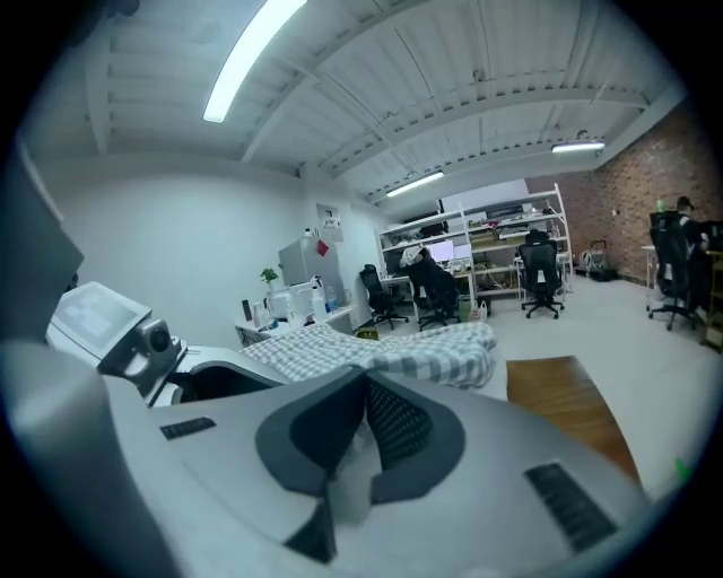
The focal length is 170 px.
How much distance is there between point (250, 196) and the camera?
1706 mm

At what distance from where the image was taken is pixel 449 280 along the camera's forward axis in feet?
6.654

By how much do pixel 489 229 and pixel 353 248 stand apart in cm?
254.5

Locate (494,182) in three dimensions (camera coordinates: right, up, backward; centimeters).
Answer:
(275.0, 224.0, -271.2)

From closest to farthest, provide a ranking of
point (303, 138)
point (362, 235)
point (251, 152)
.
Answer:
point (251, 152) < point (303, 138) < point (362, 235)

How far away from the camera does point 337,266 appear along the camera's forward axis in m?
2.060

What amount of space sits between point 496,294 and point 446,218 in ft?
6.096

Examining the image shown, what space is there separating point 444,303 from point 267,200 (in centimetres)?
263.4

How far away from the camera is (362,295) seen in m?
2.978

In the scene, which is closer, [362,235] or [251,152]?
[251,152]

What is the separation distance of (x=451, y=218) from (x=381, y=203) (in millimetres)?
1882

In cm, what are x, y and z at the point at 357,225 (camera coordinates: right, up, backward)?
(-13.1, 132.0, -342.2)

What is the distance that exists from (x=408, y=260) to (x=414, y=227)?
2056mm

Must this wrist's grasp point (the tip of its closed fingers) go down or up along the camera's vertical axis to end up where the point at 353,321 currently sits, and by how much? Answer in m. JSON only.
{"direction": "down", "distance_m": 0.479}

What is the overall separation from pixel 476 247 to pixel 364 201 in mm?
2639

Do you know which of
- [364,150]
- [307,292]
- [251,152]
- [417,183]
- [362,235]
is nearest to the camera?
[307,292]

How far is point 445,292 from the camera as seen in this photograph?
6.649ft

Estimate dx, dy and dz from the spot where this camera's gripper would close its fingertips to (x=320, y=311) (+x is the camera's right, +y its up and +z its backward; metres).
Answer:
(-0.274, -0.094, -0.966)

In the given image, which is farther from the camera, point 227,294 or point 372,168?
point 372,168

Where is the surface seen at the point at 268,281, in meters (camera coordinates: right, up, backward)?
(-0.796, 0.055, -1.307)

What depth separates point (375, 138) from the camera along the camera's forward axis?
6.453 feet

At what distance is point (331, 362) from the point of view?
31.9 centimetres

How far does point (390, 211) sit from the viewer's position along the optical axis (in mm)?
4177

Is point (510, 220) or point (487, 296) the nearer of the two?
point (510, 220)

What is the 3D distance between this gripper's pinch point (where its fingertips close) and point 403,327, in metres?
2.649

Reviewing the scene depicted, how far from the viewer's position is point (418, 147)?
2243mm

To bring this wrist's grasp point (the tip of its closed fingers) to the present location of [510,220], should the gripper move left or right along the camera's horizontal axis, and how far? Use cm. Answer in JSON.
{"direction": "right", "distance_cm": 264.4}
